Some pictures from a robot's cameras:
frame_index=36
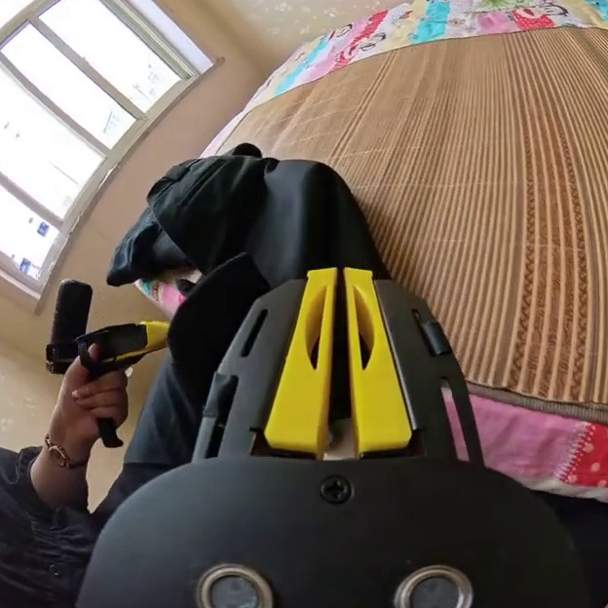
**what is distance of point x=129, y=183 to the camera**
1.24 meters

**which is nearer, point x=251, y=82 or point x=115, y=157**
point x=115, y=157

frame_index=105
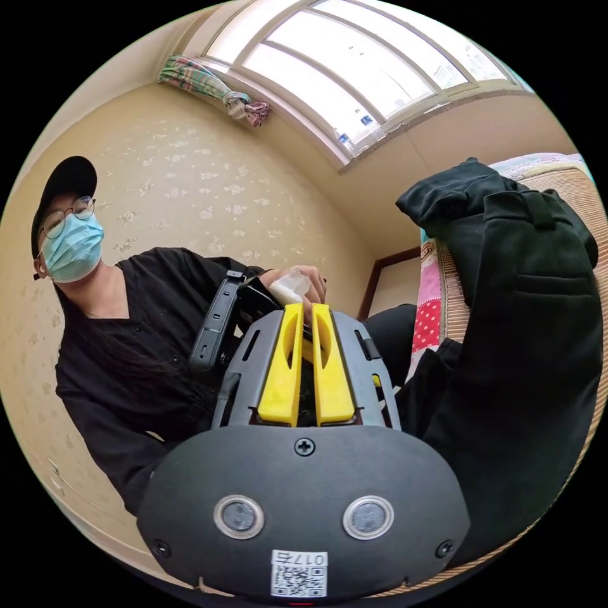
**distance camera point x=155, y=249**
0.33 meters

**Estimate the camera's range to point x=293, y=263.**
1.11 meters

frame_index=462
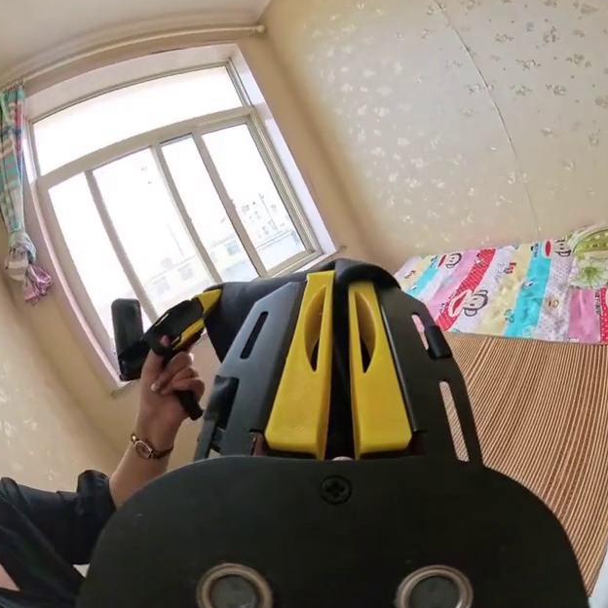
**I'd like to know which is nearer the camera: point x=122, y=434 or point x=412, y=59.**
point x=412, y=59

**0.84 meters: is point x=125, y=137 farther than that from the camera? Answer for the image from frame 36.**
yes

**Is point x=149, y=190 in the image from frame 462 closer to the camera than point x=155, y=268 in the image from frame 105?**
no

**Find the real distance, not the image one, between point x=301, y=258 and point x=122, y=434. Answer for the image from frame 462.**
1.73 meters

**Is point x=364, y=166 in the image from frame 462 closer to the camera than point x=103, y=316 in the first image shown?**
no

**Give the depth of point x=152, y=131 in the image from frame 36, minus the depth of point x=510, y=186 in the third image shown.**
0.23 meters

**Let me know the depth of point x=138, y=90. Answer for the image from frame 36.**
1.17 meters

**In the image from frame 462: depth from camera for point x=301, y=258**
2.00 meters

